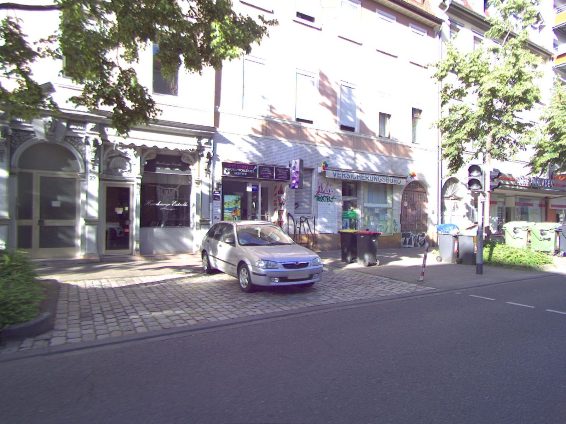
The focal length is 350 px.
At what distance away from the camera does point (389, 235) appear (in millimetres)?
17604

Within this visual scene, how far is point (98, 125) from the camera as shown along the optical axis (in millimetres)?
10600

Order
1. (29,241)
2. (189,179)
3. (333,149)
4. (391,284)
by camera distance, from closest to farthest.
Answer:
1. (391,284)
2. (29,241)
3. (189,179)
4. (333,149)

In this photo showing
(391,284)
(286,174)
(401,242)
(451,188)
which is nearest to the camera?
(391,284)

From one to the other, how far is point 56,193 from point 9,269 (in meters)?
6.09

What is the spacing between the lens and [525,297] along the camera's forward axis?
6972 millimetres

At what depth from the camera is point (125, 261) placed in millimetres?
10408

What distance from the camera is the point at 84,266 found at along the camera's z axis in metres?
9.56

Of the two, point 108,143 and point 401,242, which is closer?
point 108,143

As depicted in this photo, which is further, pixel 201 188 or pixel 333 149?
pixel 333 149

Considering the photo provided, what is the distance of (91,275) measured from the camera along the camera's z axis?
27.3ft

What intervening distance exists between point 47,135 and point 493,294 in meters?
12.0

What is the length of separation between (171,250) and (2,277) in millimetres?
7260

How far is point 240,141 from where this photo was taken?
1321 cm

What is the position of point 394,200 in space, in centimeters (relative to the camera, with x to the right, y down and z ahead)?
(566, -57, 1781)

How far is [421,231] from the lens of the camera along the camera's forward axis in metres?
19.4

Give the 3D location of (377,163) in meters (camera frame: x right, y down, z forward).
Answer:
(4.58, -2.27, 17.12)

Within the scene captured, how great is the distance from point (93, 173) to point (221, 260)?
18.0 ft

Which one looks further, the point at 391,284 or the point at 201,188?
the point at 201,188

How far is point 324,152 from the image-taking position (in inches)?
605

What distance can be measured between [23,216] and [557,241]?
20376 mm

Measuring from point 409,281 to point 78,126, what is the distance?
10.2m

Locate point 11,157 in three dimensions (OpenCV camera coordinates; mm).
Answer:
(-7614, -1462, 9556)
